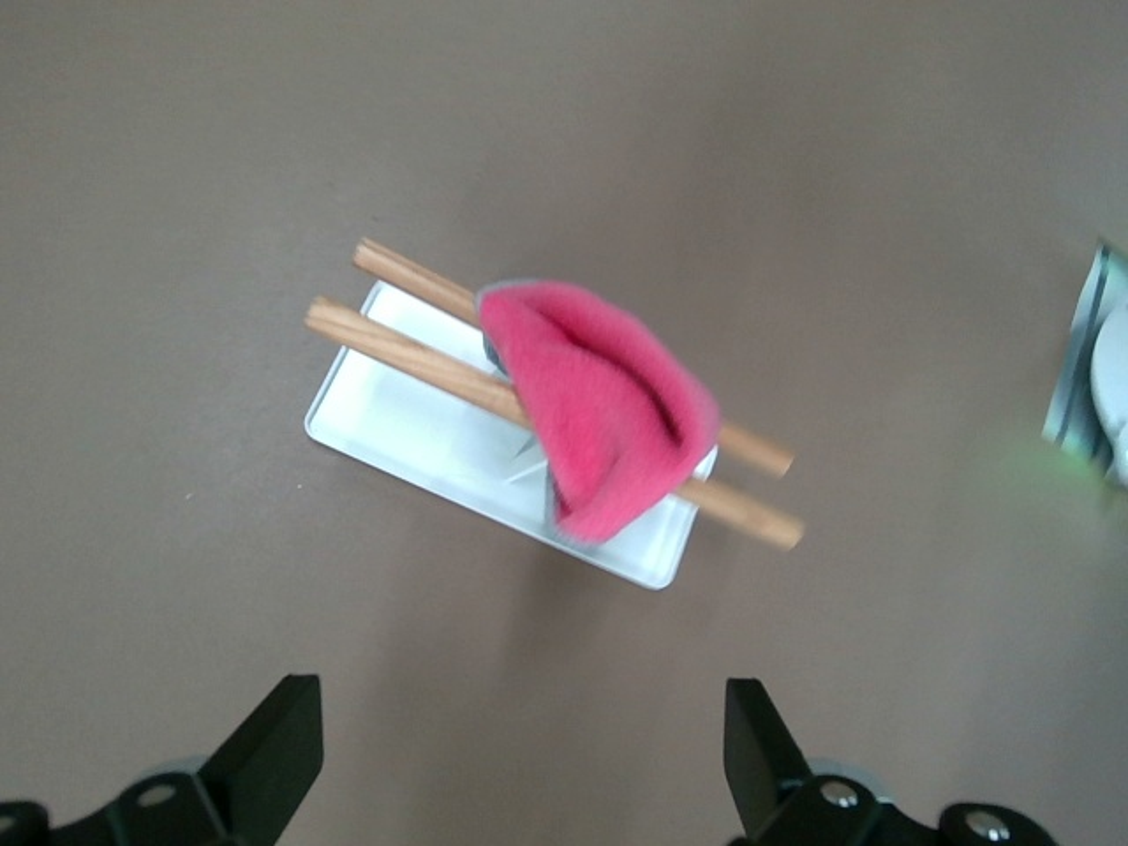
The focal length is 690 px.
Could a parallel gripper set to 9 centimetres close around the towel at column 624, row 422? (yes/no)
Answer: Yes.
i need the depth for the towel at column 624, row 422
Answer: It's about 0.273 metres away.
